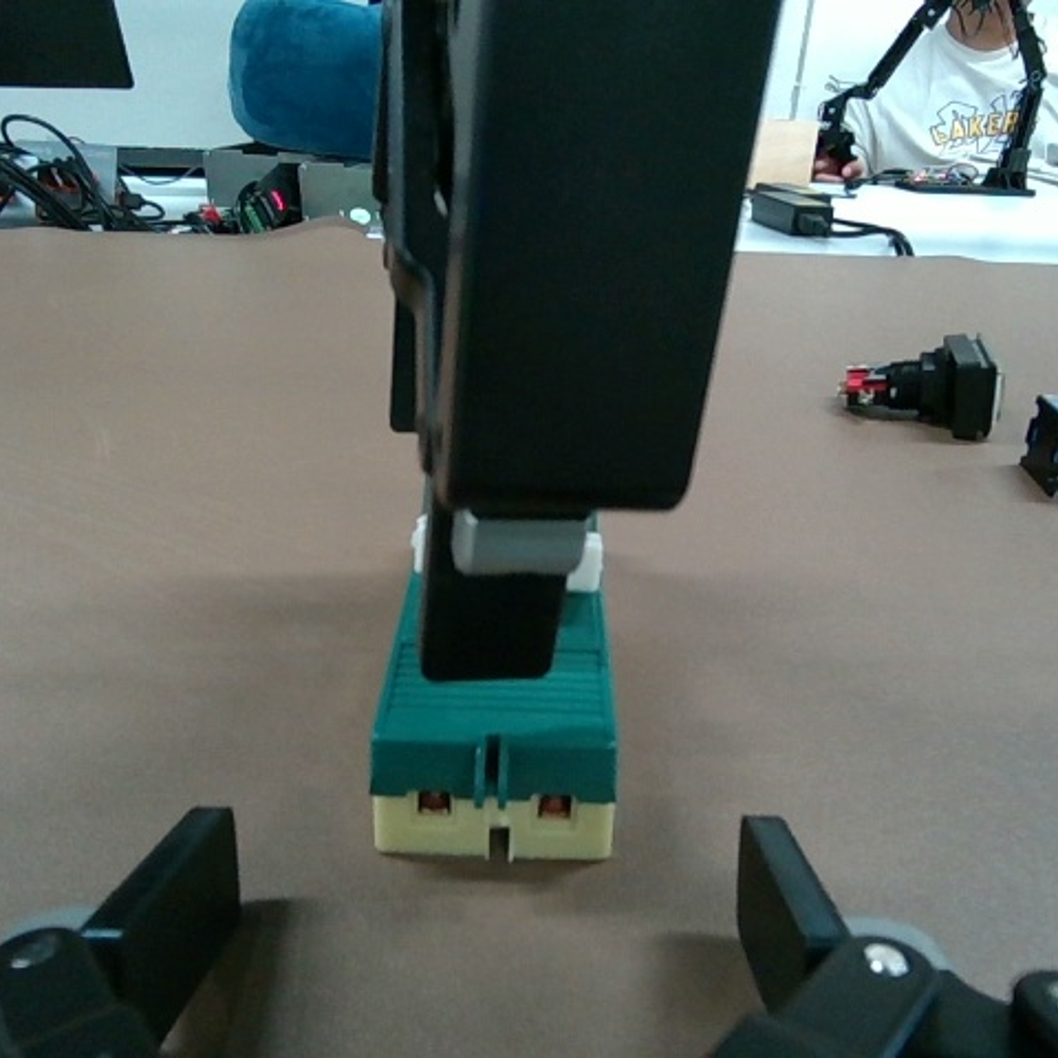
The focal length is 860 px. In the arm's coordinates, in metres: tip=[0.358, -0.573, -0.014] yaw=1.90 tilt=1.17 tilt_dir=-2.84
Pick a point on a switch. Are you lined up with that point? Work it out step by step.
Switch: pixel (494, 739)
Spot straight below the gripper: (486, 861)
Error right in the picture: about 0.001 m
Error up in the picture: about -0.003 m
Picture right, in the arm's axes = (cos(yaw), sin(yaw)) = (cos(1.90), sin(1.90)) = (-0.323, 0.946)
Picture up, in the arm's axes = (-sin(yaw), cos(yaw)) = (-0.946, -0.323)
Move = error right * picture right + error up * picture up = 0.001 * (-0.323, 0.946) + (-0.003) * (-0.946, -0.323) = (0.003, 0.002) m
Target = tip + move = (0.358, -0.573) + (0.003, 0.002) = (0.361, -0.571) m
Distance to move = sqrt(0.003^2 + 0.002^2) = 0.004 m
Lined up (within 0.02 m)? 0.004 < 0.02, so yes
